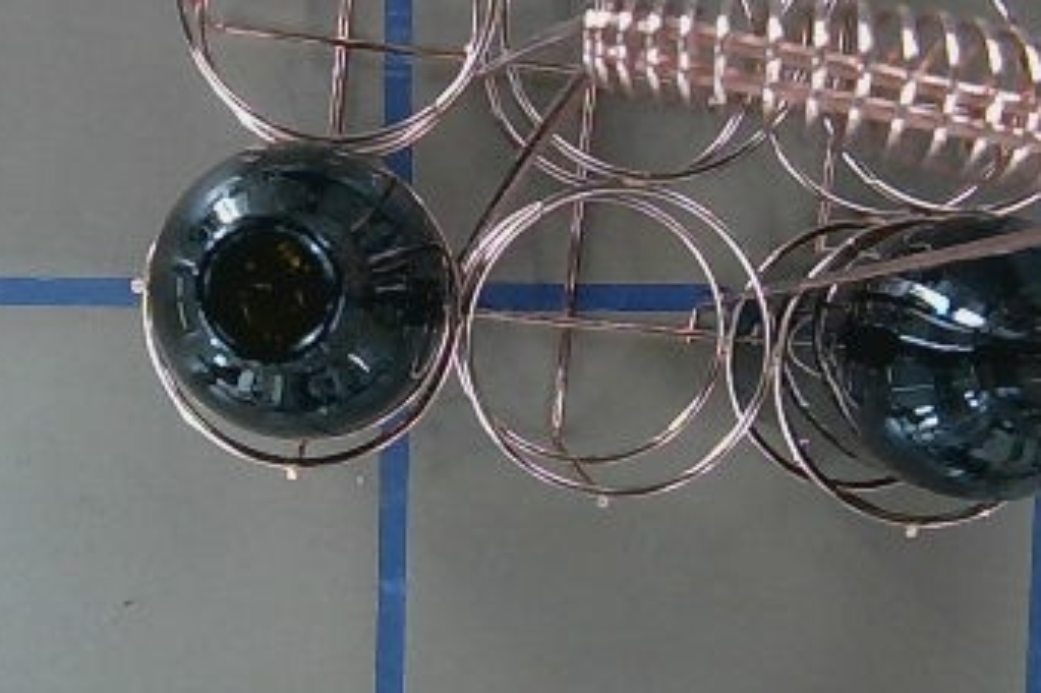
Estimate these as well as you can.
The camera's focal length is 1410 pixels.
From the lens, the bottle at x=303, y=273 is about 240 mm away.
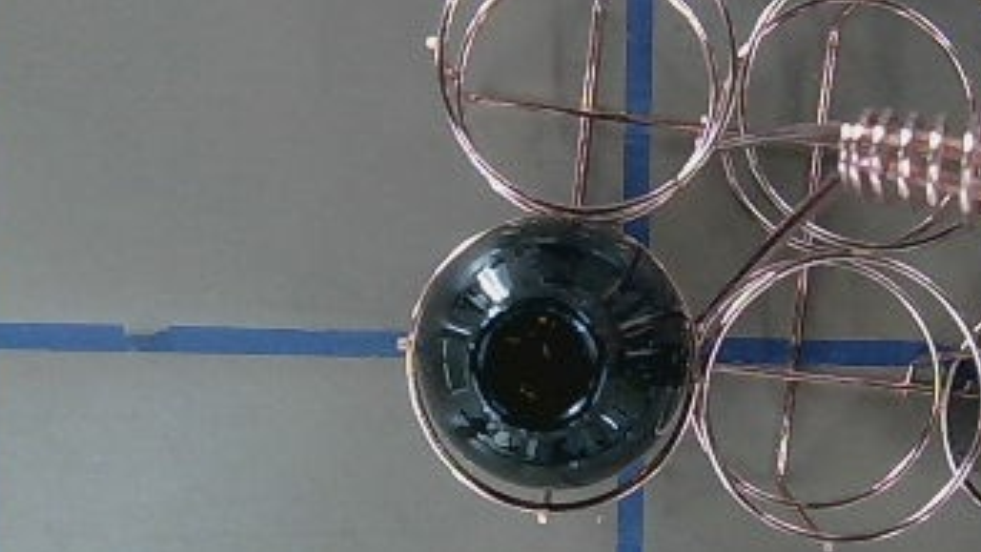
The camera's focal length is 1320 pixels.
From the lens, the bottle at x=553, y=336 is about 245 mm away.
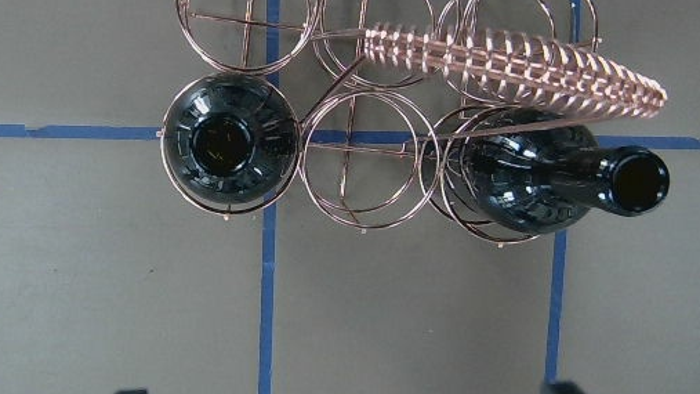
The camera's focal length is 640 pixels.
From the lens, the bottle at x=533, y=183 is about 331 mm away.
